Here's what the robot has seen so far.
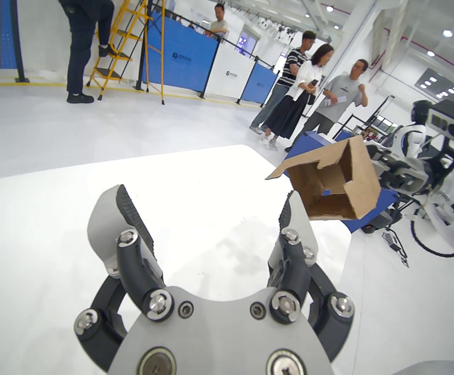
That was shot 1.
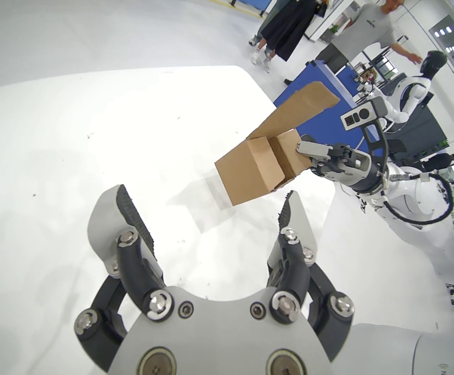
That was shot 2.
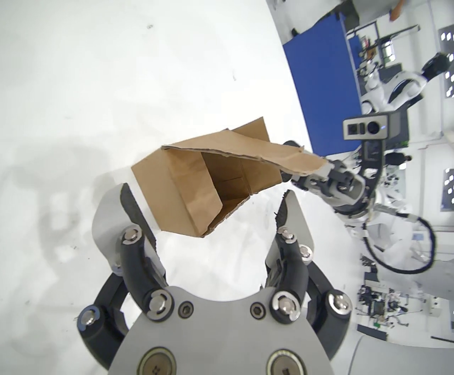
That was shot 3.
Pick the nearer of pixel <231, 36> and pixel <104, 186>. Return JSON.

{"estimate": "pixel <104, 186>"}

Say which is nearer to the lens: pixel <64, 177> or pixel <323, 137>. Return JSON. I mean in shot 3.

{"estimate": "pixel <64, 177>"}

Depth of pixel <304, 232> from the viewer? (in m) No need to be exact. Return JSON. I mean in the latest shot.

{"estimate_m": 0.1}

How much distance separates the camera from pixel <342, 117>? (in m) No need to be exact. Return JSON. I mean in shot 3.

{"estimate_m": 0.8}

